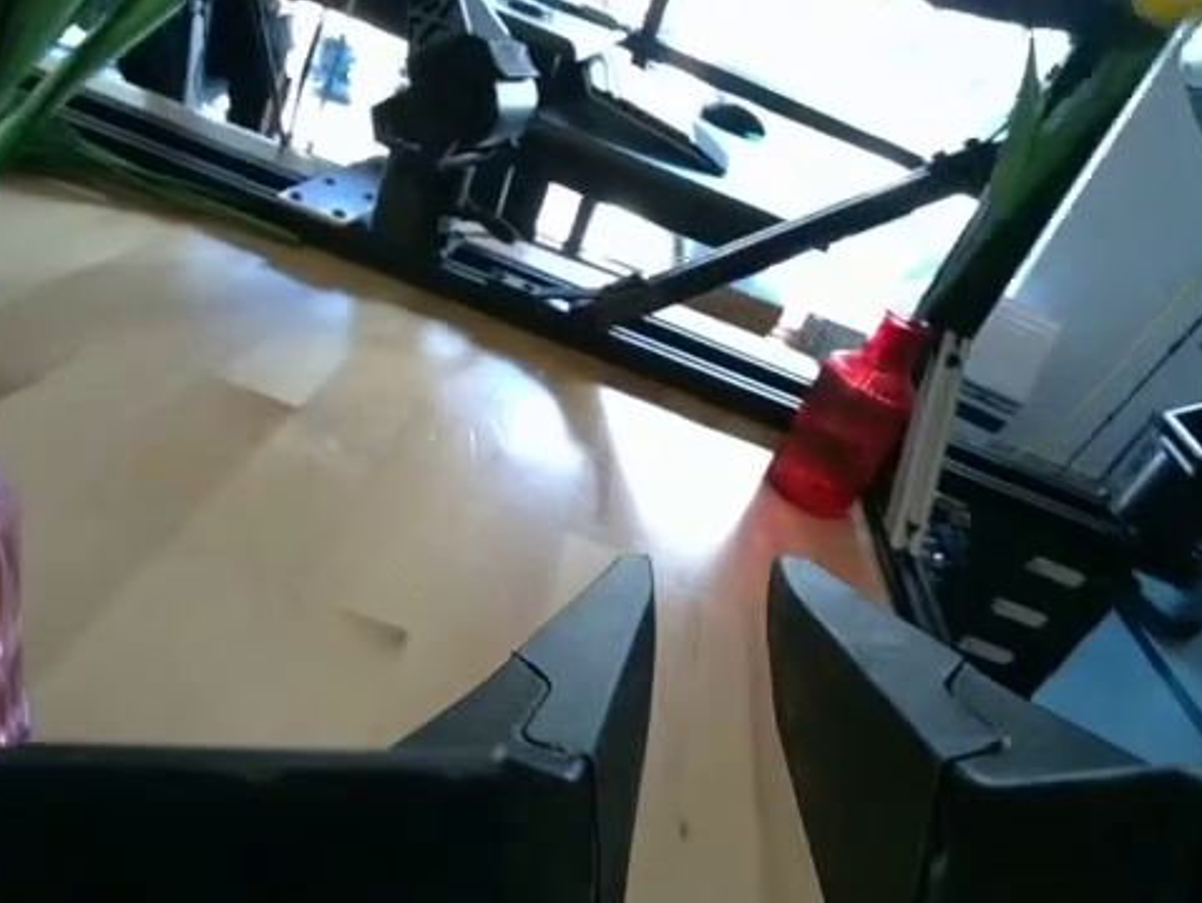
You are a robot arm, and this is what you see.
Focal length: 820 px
The real-world width of the red vase at (841, 441) is close to 0.060 m.
The true length of the red vase at (841, 441), not its pixel size, is 0.126 m.
In this image, the depth of the red vase at (841, 441) is roughly 0.484 m.
